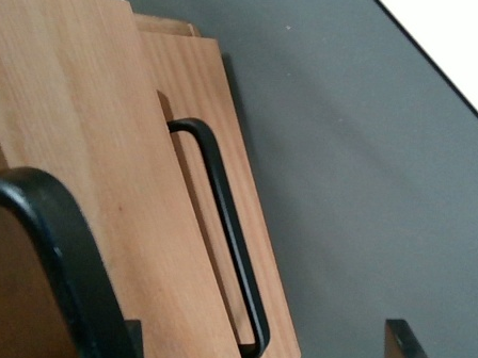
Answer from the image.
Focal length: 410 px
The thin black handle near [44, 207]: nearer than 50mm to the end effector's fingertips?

no

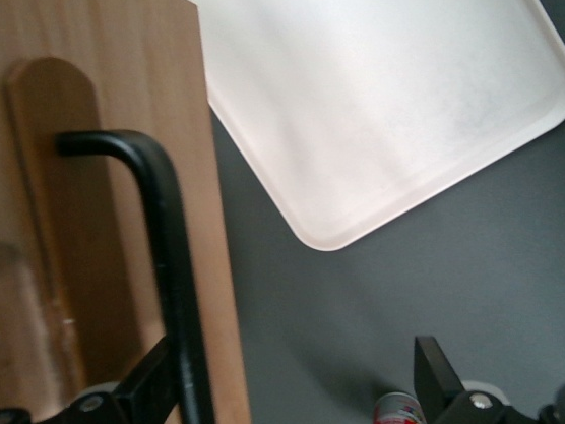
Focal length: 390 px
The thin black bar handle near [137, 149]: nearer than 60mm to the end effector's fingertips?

no

